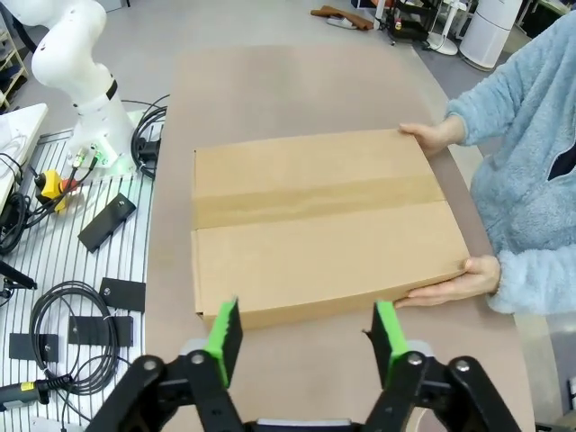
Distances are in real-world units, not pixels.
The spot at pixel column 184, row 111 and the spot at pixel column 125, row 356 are 52.0 cm apart.
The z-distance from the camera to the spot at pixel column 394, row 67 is 75.8 cm.
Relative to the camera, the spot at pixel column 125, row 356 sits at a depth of 52.5 cm.
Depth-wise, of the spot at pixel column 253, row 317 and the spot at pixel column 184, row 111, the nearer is the spot at pixel column 253, row 317.
